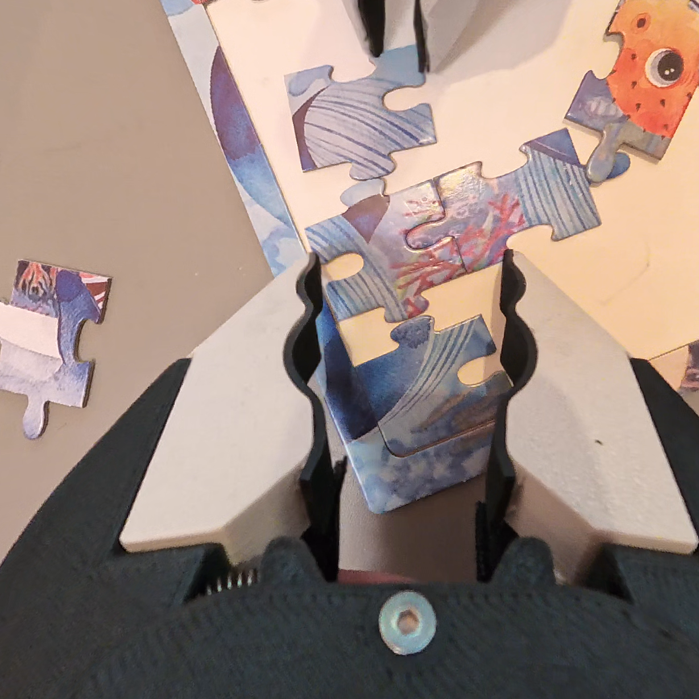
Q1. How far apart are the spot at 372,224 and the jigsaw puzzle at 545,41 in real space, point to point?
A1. 8.4 centimeters

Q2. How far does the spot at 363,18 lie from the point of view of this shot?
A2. 12.7 centimeters

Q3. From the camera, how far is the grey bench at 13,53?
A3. 17.2 centimeters

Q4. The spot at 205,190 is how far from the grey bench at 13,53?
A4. 8.6 centimeters

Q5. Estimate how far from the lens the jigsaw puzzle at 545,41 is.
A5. 13.4 centimeters

